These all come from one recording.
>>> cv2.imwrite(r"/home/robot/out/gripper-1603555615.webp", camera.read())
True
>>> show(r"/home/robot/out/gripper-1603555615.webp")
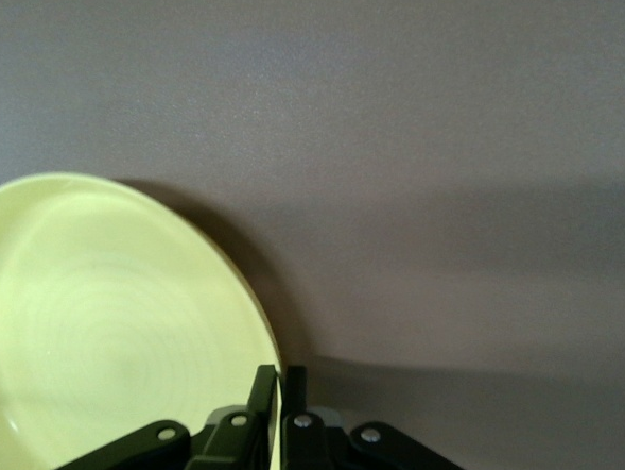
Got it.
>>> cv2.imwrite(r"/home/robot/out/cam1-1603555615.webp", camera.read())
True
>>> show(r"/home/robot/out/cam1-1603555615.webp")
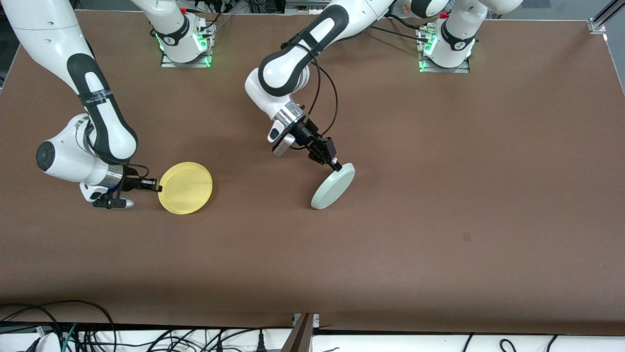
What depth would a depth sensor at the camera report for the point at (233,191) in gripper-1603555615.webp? 16.1 cm
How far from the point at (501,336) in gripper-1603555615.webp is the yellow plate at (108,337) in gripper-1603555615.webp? 16.6 cm
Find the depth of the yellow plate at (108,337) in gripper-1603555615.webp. 18.6 cm
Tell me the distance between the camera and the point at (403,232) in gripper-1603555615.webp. 14.7 cm
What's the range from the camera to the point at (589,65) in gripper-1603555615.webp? 12.3 cm
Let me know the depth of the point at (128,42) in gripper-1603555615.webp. 16.3 cm
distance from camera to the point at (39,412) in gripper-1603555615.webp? 20.6 cm
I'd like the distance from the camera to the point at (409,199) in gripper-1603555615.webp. 14.4 cm
